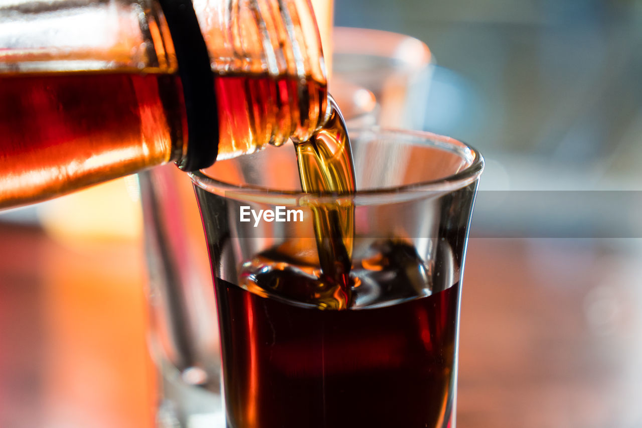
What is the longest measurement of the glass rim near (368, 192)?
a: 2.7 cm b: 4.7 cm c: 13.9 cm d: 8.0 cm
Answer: b
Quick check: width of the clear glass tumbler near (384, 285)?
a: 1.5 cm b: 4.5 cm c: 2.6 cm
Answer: b
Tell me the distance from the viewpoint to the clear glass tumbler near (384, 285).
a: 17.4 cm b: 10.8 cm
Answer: a
